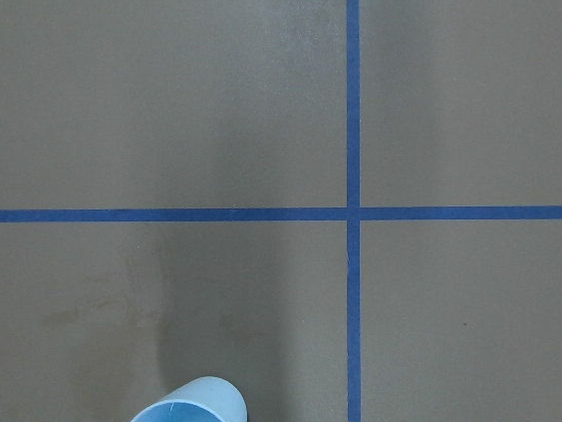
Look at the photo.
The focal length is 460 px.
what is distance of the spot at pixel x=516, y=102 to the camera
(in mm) 344 mm
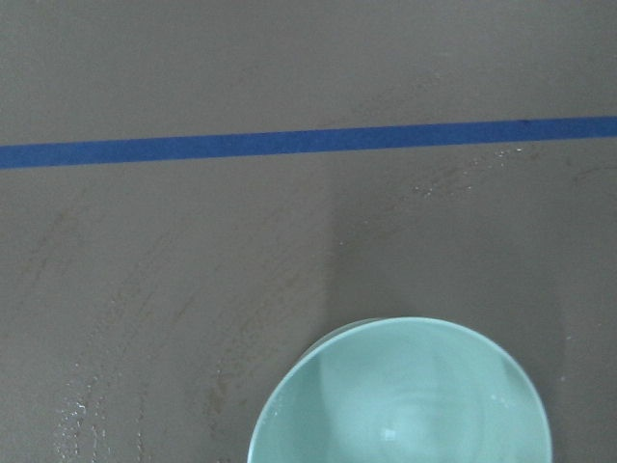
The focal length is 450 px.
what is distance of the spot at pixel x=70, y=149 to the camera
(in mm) 199 mm
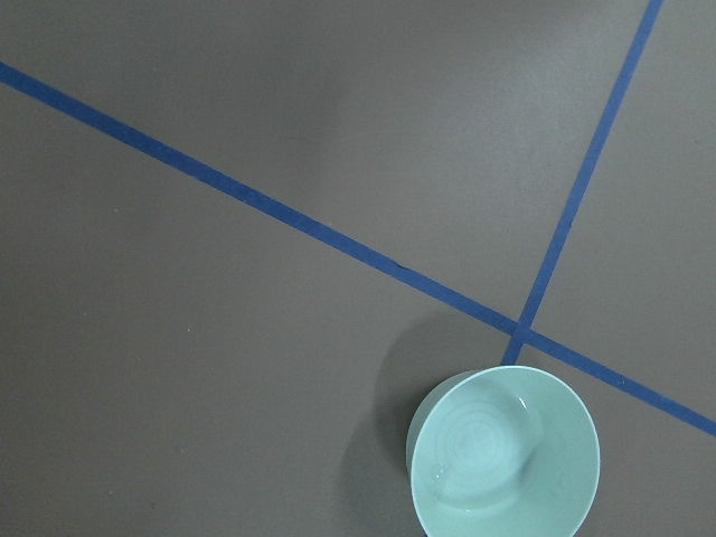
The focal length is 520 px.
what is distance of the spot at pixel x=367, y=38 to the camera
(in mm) 327 mm
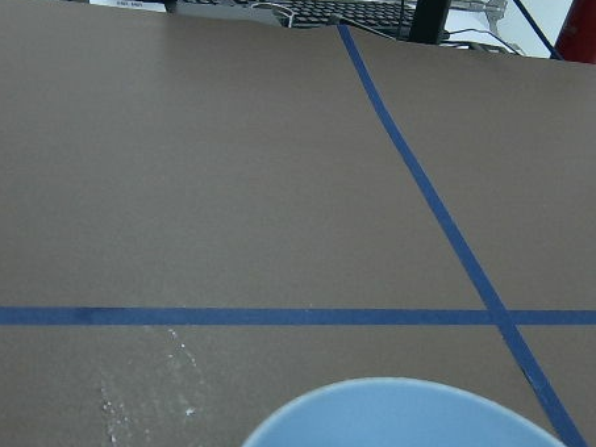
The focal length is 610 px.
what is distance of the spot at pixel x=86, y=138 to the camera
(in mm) 359 mm
